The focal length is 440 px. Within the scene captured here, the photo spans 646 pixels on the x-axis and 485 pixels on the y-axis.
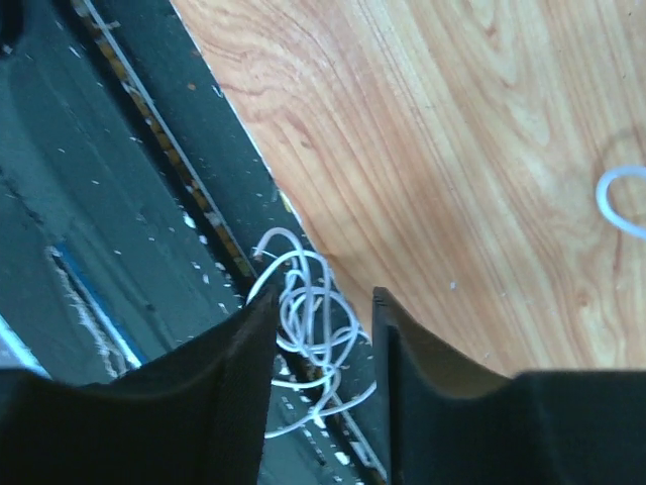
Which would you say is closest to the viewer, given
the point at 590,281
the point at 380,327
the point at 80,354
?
the point at 380,327

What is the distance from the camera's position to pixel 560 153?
0.12 meters

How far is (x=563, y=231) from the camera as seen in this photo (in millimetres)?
130

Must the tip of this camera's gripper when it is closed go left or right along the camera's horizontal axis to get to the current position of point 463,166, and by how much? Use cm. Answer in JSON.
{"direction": "right", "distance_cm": 4.2}

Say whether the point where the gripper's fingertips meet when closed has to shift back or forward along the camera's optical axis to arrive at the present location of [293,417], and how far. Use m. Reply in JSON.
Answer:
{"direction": "forward", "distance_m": 0.041}

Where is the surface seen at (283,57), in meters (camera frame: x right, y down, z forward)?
(-0.012, -0.058, 0.135)

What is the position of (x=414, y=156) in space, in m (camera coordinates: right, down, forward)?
(0.029, -0.027, 0.135)

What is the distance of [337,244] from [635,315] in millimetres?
100

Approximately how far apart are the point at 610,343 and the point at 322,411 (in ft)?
0.37

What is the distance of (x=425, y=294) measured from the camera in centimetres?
15.1

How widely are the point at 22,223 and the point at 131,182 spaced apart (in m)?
0.06

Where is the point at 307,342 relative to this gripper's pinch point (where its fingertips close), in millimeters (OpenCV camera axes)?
(-8, 21, 25)

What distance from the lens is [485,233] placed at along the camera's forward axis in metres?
0.14

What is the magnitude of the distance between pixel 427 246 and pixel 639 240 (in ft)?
0.21

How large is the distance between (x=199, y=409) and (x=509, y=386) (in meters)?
0.05

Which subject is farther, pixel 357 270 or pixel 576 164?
pixel 357 270

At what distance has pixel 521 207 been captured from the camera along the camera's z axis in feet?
0.43

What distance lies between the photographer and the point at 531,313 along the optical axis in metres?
0.14

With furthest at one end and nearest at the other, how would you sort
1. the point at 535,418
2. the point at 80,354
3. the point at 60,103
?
the point at 80,354
the point at 60,103
the point at 535,418

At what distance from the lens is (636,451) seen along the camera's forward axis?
0.03 m

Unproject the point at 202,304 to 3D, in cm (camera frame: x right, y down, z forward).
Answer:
(-4.9, 2.5, 17.9)

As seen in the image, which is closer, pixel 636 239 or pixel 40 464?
pixel 40 464

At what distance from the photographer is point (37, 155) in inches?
6.73

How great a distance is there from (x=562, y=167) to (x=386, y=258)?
0.203 feet

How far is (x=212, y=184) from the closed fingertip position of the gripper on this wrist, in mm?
70

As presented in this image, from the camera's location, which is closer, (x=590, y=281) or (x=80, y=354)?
(x=590, y=281)

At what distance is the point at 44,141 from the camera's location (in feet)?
0.55
